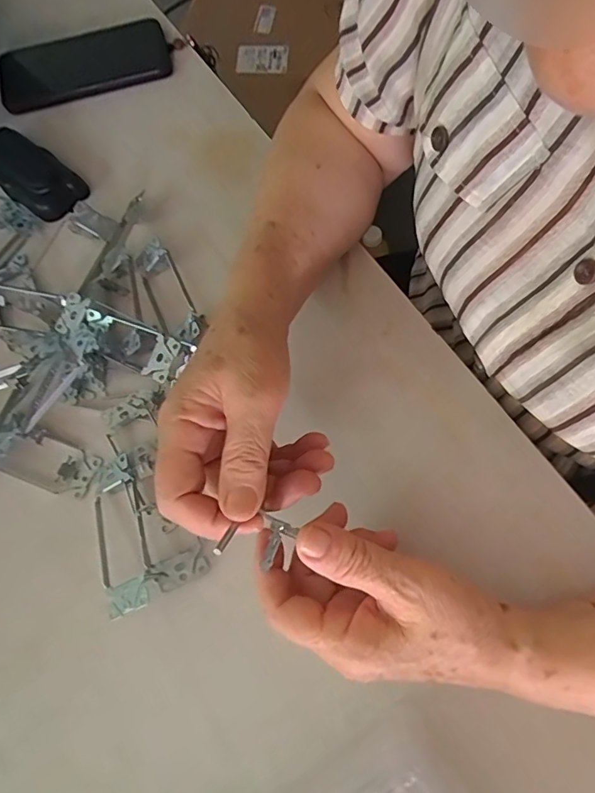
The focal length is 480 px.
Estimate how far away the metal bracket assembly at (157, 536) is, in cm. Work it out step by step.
Edge pixels: (115, 449), (189, 582)
Actual size ≈ 10.6 cm
Size in pixels = √((189 − 115)² + (582 − 449)²) = 152 px
Depth = focal length × actual size / size in pixels = 480 × 10.6 / 152 = 33.5 cm
